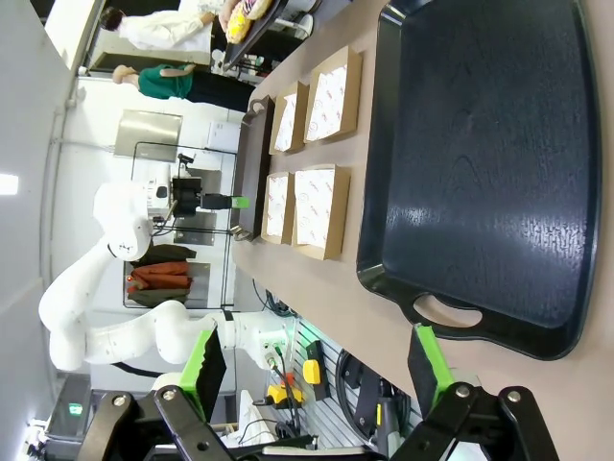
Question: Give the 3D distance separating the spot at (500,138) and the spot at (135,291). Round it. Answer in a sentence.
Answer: The segment joining the spot at (500,138) and the spot at (135,291) has a length of 405 centimetres.

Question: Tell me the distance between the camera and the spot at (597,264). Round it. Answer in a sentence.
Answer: Relative to the camera, the spot at (597,264) sits at a depth of 19 centimetres.

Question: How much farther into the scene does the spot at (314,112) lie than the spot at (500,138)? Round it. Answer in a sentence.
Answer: With the spot at (500,138) set to zero depth, the spot at (314,112) sits at 32 centimetres.

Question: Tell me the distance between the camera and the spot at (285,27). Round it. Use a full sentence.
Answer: The distance from the camera to the spot at (285,27) comes out to 267 centimetres.

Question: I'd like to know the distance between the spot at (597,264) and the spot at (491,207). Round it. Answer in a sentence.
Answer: The distance of the spot at (597,264) from the spot at (491,207) is about 11 centimetres.

